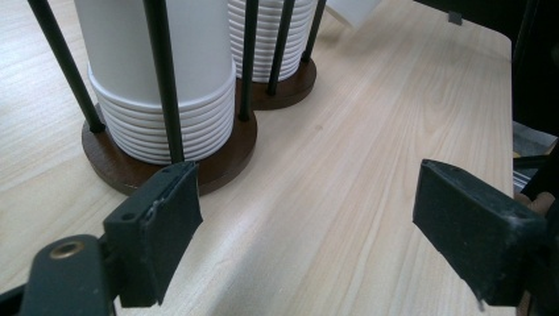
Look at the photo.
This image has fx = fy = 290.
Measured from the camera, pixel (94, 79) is 5.4 in away.
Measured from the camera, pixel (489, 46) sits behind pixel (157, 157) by 9.5 in.
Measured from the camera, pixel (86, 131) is 6.7 in away.
